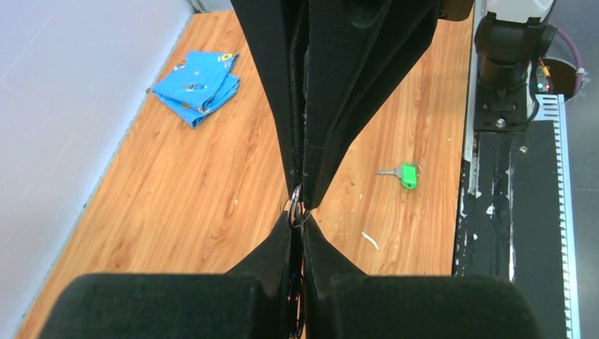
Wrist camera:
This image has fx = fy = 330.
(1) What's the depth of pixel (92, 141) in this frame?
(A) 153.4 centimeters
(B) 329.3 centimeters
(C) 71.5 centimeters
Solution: (C)
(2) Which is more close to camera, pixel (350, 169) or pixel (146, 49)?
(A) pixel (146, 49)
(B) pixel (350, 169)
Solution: (B)
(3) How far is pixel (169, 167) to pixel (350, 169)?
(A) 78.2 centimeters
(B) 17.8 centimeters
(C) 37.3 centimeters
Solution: (C)
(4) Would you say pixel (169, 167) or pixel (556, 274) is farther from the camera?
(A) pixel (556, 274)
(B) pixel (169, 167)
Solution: (B)
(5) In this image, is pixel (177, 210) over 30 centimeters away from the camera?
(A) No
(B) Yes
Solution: (B)
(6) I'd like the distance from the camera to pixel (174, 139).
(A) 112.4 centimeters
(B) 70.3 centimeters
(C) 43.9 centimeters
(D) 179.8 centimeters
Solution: (B)
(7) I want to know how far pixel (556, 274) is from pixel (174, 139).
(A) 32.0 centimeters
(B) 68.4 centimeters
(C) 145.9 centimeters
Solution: (B)
